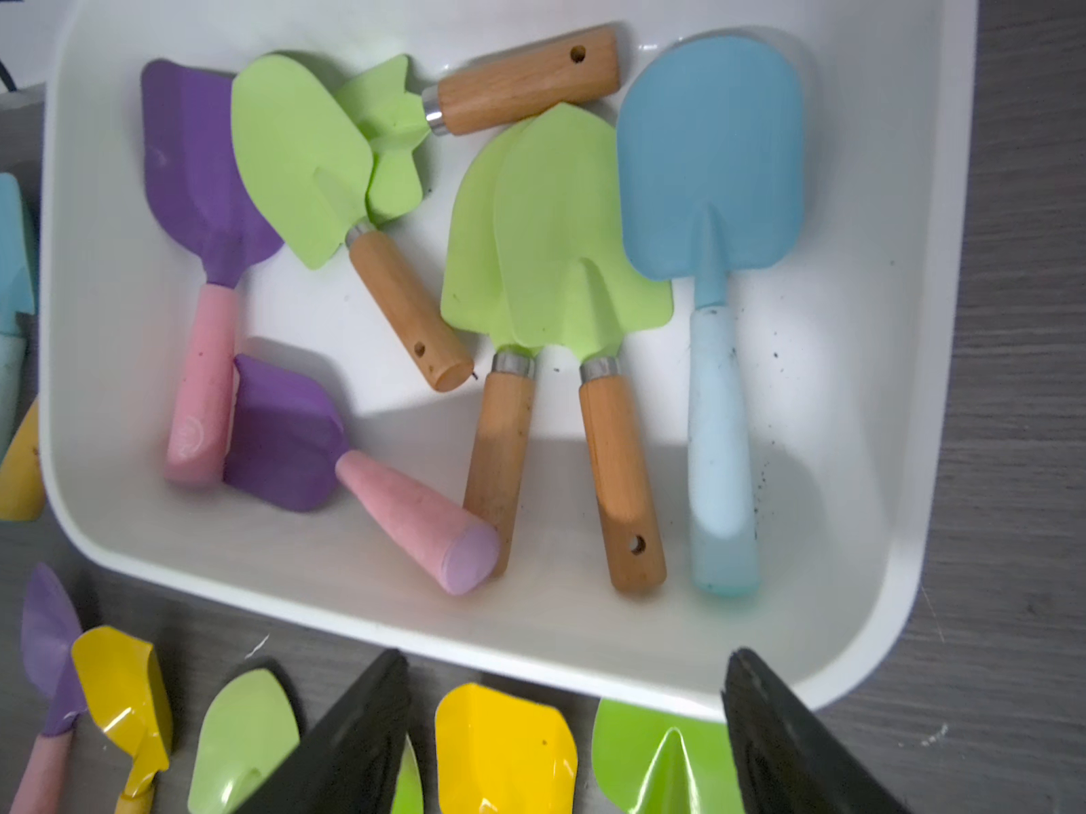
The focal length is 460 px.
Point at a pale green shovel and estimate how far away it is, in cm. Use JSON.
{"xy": [295, 154], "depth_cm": 21.7}
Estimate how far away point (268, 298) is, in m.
0.26
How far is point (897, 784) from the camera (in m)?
0.18
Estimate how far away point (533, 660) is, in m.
0.15
